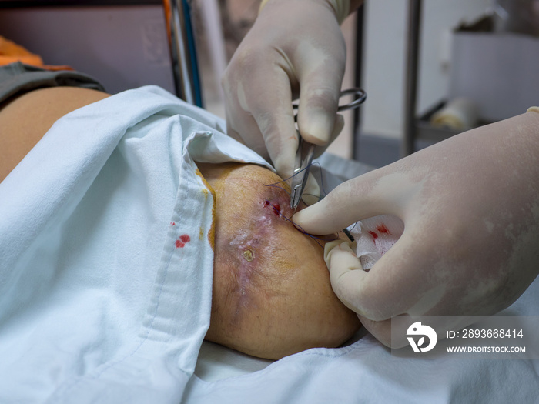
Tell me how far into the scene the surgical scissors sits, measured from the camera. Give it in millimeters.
539 mm
